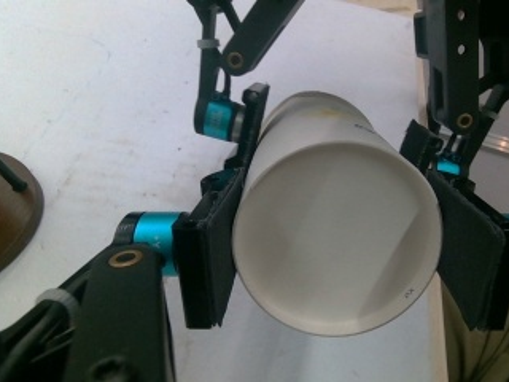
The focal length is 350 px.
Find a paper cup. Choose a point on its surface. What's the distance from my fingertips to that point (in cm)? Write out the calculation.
Where the fingertips would meet: at (331, 213), depth ≈ 11.4 cm
Paper cup: at (336, 242), depth ≈ 8.0 cm
Forward = object depth - fingertip depth = 8.0 - 11.4 = -3.4 cm
Right of the fingertips ≈ -0.2 cm
Down from the fingertips ≈ 0.5 cm
Total distance = √(forward² + right² + down²) = √((-3.4)² + (-0.2)² + 0.5²) = 3.4 cm
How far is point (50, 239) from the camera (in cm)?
21.7
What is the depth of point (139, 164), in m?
0.259
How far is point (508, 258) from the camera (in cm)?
7.1
